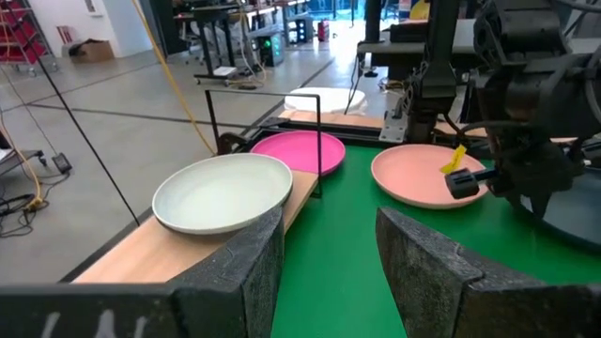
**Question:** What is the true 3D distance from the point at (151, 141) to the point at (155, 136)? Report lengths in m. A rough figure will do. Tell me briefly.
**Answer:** 0.09m

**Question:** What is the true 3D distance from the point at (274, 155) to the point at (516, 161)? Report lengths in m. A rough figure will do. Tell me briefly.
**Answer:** 0.43m

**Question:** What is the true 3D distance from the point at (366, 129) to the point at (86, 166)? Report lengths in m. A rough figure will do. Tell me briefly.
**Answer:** 2.72m

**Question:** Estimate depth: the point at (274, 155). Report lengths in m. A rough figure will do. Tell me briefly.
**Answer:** 0.65m from the camera.

